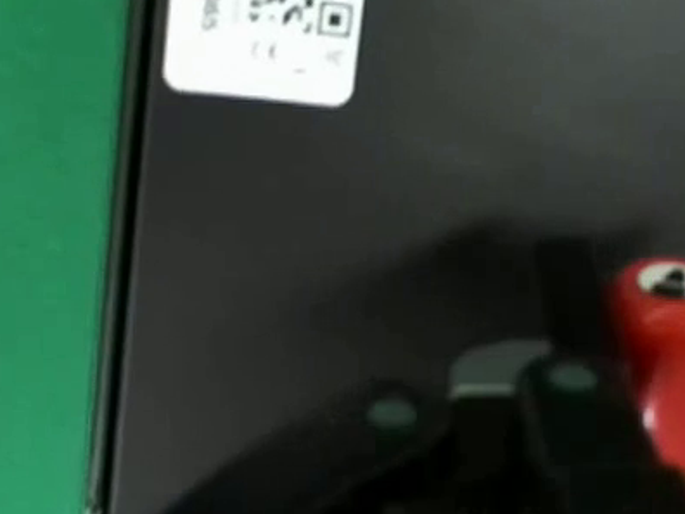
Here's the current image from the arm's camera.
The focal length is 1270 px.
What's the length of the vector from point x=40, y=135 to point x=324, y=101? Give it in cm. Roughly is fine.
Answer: 9 centimetres.
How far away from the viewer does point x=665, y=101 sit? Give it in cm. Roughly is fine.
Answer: 18 centimetres.
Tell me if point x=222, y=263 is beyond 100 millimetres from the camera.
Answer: Yep.
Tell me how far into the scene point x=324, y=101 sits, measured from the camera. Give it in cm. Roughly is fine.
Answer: 17 centimetres.
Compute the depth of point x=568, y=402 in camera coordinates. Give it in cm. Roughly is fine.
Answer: 12 centimetres.
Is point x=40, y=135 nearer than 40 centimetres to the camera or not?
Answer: Yep.
